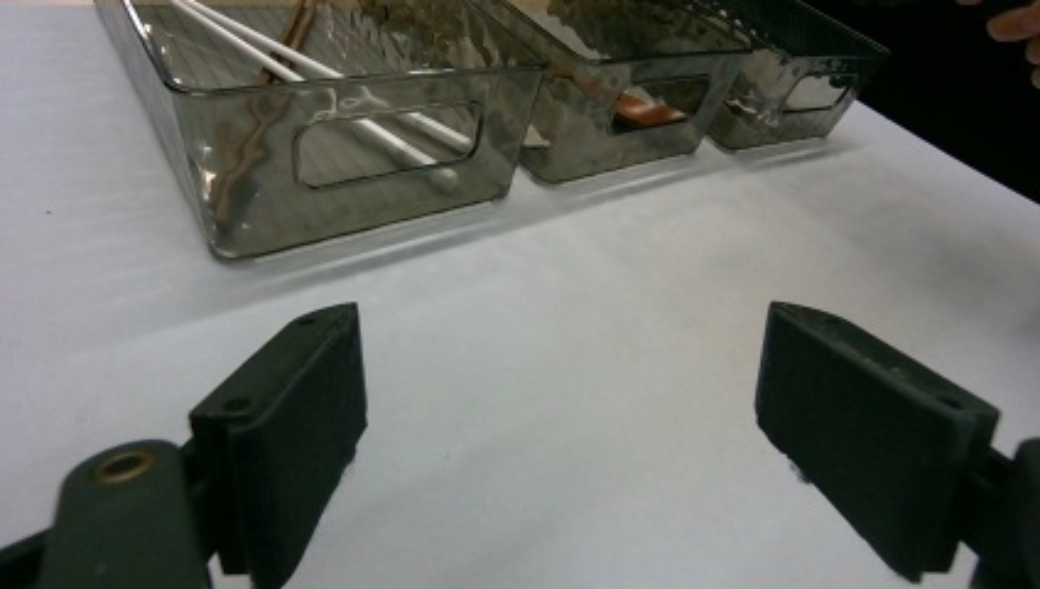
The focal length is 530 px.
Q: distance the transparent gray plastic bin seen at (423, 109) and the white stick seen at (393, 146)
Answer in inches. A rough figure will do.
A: 3 inches
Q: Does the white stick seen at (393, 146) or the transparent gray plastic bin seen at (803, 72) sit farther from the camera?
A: the transparent gray plastic bin
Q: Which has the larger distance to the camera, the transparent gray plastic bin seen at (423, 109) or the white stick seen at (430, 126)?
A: the white stick
